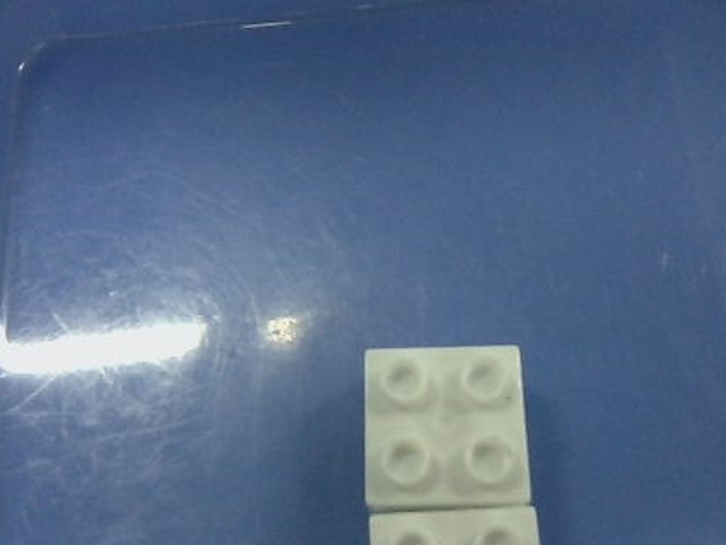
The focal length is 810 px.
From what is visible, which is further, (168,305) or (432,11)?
(432,11)

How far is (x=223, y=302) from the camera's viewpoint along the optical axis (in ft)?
0.639

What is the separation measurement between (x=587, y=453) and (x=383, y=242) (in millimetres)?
69

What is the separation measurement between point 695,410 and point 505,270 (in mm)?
53

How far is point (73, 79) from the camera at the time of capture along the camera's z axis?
0.226 meters

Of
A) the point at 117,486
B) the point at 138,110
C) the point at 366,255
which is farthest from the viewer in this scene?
the point at 138,110

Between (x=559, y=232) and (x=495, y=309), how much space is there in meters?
0.026

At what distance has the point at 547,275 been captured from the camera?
193mm

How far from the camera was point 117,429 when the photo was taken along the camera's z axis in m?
0.183

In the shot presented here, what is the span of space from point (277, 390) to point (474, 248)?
0.058 meters

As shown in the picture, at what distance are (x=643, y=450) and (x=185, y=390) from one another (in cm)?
10.3

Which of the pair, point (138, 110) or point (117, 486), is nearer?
point (117, 486)

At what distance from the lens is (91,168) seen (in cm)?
21.3

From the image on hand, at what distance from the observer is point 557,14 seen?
0.740 feet

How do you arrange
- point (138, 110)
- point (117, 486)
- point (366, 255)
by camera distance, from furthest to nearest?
point (138, 110) > point (366, 255) > point (117, 486)

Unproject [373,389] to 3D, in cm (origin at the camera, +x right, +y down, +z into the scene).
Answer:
(0.2, 2.4, 16.2)

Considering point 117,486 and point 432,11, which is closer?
point 117,486

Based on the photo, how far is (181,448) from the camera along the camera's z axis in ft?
0.590

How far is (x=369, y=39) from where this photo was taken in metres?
0.226

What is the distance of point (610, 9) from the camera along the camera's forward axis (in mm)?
225

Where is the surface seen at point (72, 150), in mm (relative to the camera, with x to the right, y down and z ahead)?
(-76, -32, 216)

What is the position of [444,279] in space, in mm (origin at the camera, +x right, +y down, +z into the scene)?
(20, 2, 194)

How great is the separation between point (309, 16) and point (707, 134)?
0.366 feet
